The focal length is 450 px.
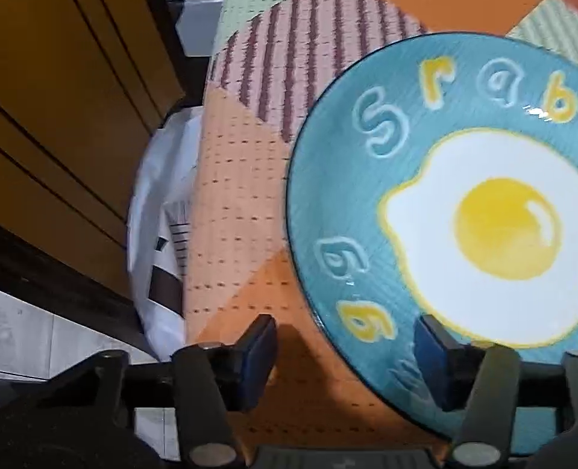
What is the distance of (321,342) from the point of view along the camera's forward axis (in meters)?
0.18

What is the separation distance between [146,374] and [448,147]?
17.0 centimetres

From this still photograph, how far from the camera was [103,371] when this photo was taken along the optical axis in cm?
8.8

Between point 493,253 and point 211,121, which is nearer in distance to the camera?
point 493,253

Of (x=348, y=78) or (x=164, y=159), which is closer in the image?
(x=348, y=78)

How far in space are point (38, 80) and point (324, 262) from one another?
0.31m

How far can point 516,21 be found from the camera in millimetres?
249

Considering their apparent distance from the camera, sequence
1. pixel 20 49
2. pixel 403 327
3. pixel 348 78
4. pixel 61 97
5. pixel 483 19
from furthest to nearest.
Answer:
pixel 61 97 → pixel 20 49 → pixel 483 19 → pixel 348 78 → pixel 403 327

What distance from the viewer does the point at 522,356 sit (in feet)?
0.53

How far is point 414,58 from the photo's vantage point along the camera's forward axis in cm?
20.0

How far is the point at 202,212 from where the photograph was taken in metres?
0.20

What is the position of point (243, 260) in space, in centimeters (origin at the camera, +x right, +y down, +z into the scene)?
(-2.0, 1.1, 19.3)

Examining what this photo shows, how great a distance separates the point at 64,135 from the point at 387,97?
299mm

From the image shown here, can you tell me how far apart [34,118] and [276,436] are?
1.017 ft

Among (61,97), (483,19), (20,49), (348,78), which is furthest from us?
(61,97)

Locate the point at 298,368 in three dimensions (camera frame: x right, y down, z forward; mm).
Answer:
(3, 53, 174)

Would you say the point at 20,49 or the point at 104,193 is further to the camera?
the point at 104,193

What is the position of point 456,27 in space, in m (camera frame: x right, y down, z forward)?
(0.102, -0.130, 0.245)

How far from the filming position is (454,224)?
0.19 metres

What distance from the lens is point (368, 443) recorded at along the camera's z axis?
0.16m

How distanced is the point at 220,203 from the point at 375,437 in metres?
0.12

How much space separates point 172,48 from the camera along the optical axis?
0.52 m
